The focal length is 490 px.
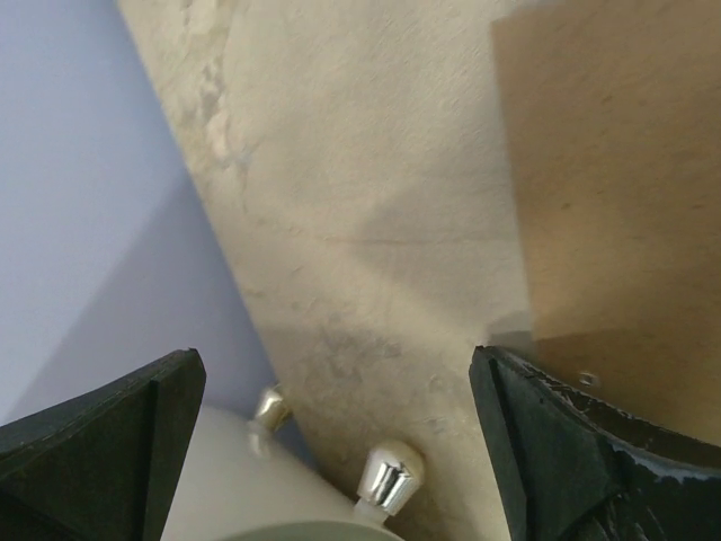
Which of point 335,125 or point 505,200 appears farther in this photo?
point 335,125

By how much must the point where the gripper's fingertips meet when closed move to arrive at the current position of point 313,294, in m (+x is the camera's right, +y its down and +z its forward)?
(-0.014, -0.016, 0.068)

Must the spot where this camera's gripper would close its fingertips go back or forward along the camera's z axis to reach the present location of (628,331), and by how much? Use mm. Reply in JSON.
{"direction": "back", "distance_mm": 36}

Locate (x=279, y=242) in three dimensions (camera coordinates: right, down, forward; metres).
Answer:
(-0.036, -0.012, 0.218)

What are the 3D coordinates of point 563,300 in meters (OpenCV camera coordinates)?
(0.052, 0.008, 0.122)

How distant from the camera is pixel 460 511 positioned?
7.87 inches

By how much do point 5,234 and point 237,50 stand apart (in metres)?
0.165

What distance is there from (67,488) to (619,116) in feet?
0.397

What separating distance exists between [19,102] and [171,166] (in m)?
0.081

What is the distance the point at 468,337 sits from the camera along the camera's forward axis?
0.153 m

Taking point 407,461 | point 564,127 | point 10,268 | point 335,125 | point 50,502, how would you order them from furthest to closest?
point 10,268 > point 407,461 > point 335,125 > point 564,127 > point 50,502

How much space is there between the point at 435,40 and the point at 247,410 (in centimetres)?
27.0

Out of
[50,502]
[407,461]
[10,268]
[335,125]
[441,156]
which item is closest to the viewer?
[50,502]

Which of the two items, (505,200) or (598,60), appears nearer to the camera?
(598,60)

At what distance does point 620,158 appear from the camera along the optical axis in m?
0.098

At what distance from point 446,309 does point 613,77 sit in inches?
3.26

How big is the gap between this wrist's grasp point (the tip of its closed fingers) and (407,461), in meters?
0.074

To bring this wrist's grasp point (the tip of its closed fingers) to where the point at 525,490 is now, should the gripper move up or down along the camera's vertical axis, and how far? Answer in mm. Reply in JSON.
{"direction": "down", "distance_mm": 24}

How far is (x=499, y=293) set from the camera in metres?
0.137

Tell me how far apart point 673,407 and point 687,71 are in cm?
7.4

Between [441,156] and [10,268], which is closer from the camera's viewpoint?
[441,156]

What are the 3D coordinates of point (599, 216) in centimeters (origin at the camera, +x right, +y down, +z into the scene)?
(5.3, -1.2, 10.6)

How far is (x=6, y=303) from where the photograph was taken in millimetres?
248

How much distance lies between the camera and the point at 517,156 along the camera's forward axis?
0.115 meters

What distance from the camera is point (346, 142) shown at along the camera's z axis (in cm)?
15.8

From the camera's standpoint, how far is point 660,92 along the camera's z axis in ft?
0.289

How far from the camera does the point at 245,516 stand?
16.2 centimetres
